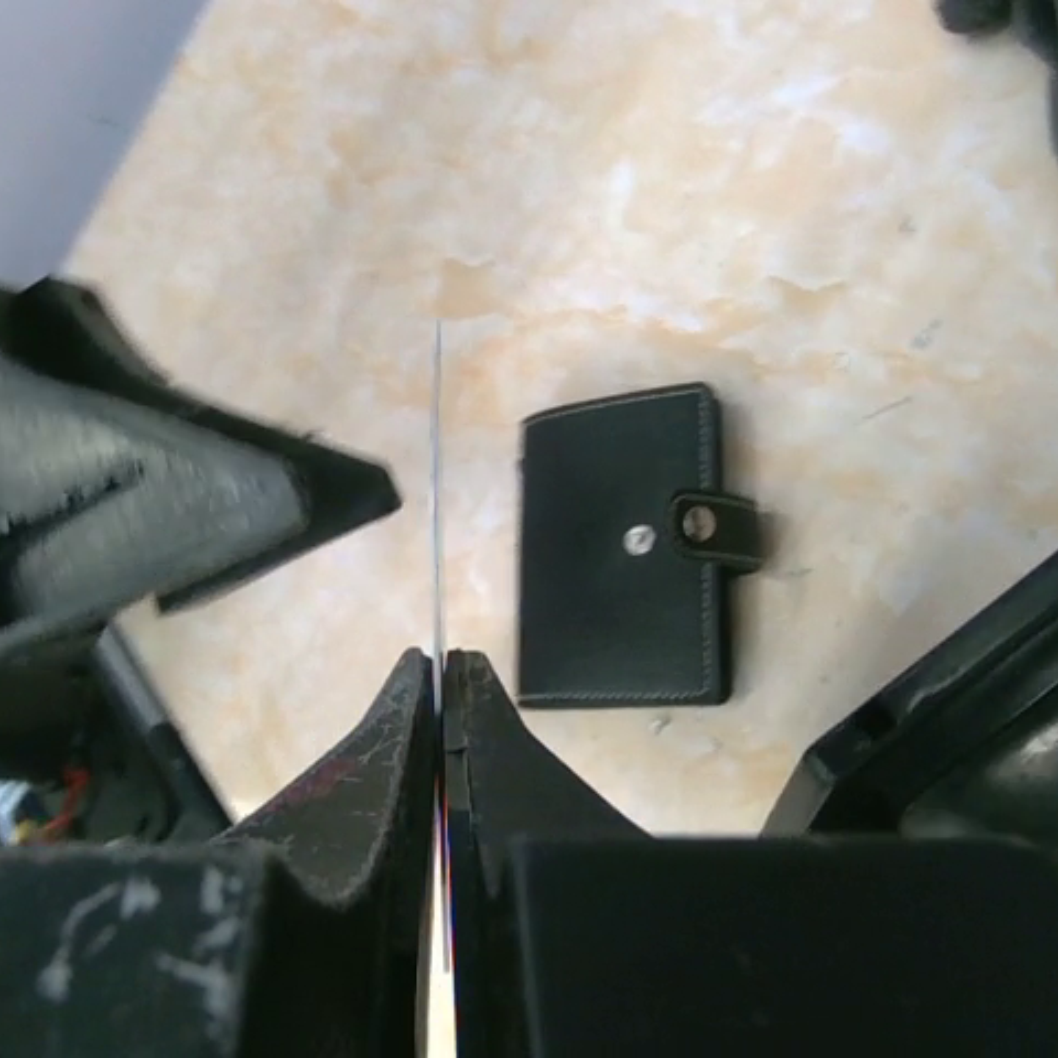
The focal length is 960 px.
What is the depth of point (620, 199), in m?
0.364
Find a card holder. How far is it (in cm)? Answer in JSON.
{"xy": [620, 552], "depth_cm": 30.9}
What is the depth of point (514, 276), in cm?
38.8
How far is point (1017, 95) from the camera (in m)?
0.284
